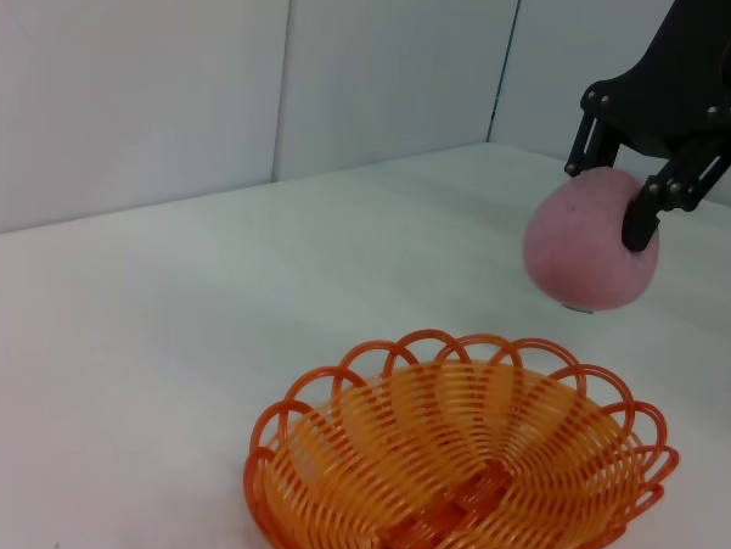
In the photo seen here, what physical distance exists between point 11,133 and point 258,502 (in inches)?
12.49

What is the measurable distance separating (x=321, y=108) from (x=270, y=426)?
0.39 m

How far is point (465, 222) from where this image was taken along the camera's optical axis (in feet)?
2.00

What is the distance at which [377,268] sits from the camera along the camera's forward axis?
1.611 ft

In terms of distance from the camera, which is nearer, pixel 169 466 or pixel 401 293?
pixel 169 466

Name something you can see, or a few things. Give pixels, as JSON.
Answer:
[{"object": "peach", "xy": [586, 244]}]

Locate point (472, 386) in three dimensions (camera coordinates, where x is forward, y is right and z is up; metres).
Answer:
(0.321, 0.046, -0.048)

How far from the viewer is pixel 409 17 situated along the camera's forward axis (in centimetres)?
68.5

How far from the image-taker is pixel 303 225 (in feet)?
1.78

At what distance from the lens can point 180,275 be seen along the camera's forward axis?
0.43m

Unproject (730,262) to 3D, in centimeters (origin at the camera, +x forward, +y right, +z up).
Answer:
(61.2, 29.8, 1.0)

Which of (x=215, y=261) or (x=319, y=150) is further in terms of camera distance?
(x=319, y=150)

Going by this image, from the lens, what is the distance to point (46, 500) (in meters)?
0.26

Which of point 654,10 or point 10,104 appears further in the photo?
point 654,10

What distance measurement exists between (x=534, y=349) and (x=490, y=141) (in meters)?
0.53

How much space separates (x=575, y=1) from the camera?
80.1 cm

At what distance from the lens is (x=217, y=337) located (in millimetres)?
376

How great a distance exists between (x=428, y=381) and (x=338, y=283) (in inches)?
6.22
